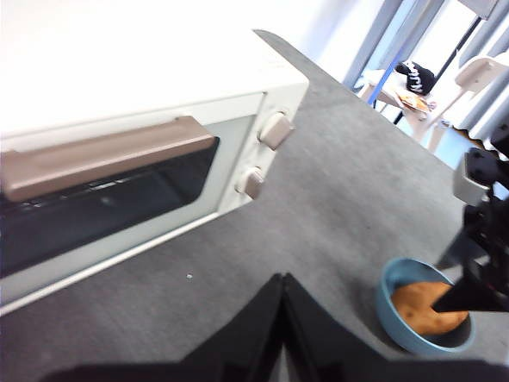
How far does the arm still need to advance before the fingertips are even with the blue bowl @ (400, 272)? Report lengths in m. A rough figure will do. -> 0.34 m
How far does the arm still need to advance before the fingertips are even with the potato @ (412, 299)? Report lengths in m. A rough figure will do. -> 0.29 m
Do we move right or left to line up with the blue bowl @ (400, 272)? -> Right
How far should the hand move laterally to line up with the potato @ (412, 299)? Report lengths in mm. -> Right by 151 mm
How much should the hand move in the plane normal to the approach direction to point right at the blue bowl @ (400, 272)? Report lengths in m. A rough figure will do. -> Right by 0.15 m; down by 0.18 m
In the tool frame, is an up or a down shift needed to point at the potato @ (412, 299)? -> Down
